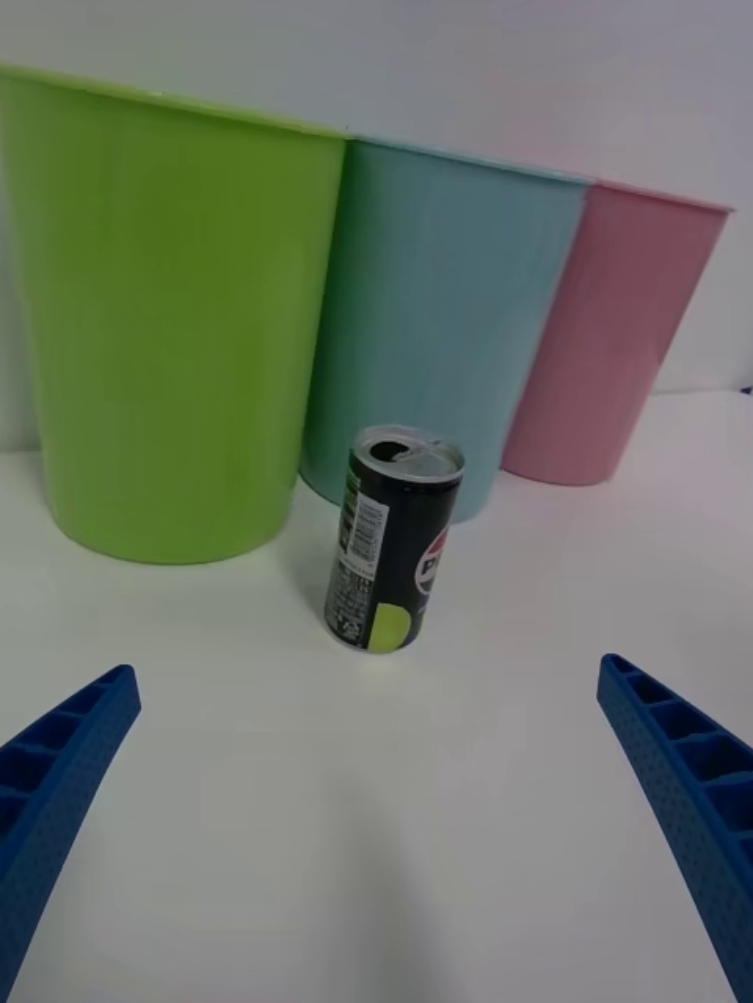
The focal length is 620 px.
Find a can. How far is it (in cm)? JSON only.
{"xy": [399, 499], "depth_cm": 26.2}
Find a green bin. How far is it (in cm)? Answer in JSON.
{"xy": [173, 298], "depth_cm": 26.5}
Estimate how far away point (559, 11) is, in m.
0.453
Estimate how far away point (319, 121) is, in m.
0.410
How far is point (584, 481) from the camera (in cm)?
51.8
